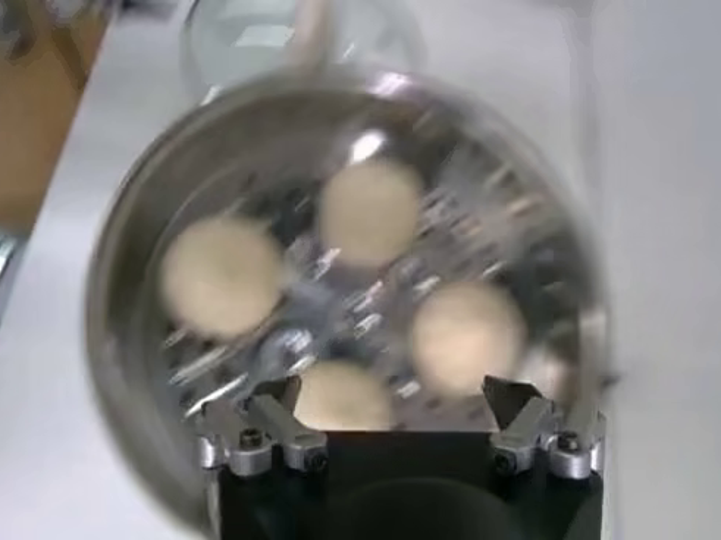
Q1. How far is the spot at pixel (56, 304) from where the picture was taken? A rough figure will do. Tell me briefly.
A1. Approximately 45 cm.

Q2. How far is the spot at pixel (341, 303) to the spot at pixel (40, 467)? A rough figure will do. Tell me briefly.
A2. Around 30 cm.

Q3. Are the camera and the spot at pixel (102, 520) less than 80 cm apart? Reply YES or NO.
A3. YES.

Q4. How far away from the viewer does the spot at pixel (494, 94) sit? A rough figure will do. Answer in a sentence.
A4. The depth is 63 cm.

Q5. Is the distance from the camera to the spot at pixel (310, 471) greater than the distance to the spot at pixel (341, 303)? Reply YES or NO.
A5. NO.

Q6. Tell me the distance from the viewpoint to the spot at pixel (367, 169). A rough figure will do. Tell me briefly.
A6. Close to 34 cm.

